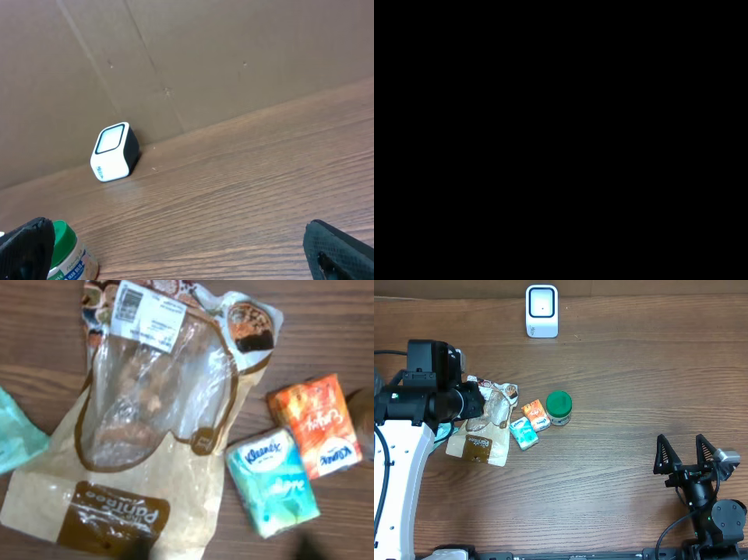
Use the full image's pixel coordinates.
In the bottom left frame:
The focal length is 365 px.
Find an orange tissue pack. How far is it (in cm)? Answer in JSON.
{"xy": [321, 426], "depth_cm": 28.6}
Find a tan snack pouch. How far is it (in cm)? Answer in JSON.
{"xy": [136, 432], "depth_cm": 26.2}
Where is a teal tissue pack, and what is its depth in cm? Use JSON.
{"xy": [271, 483], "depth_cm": 27.9}
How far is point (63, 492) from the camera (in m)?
0.256
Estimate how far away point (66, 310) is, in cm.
27.7
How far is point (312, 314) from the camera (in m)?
0.311
